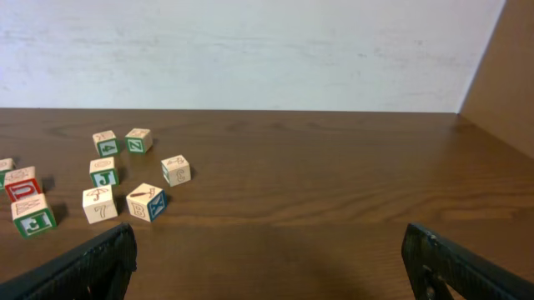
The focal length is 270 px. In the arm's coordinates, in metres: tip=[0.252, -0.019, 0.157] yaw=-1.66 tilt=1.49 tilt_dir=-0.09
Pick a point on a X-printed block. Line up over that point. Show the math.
X-printed block: at (97, 203)
Going straight down, the gripper lands: below the image
Offset right in the image ≈ -0.187 m
Offset up in the image ≈ 0.167 m
Image right, in the arm's axes = (cos(yaw), sin(yaw)) = (cos(-1.66), sin(-1.66)) = (-0.089, -0.996)
Image up, in the arm's axes = (-sin(yaw), cos(yaw)) = (0.996, -0.089)
Move = offset right · image right + offset up · image up = -0.187 · (-0.089, -0.996) + 0.167 · (0.996, -0.089) = (0.183, 0.171) m
Target = tip + move = (0.252, -0.019) + (0.183, 0.171) = (0.435, 0.152) m
Length of the move = √(0.183² + 0.171²) = 0.250 m
Lined up before the move (within 0.02 m)? 0.250 ≥ 0.02, so no
